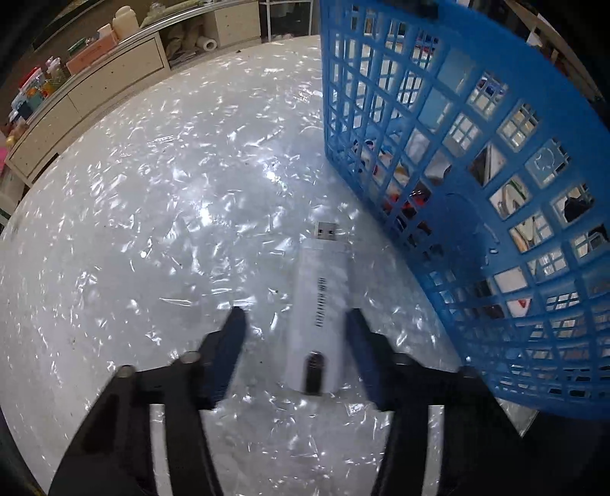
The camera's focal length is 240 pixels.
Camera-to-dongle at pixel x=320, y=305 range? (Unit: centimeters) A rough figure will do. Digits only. 12
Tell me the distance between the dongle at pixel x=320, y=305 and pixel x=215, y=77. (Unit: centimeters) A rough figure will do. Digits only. 29
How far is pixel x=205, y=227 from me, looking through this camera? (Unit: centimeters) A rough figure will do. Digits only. 15
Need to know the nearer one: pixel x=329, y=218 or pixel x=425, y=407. pixel x=425, y=407
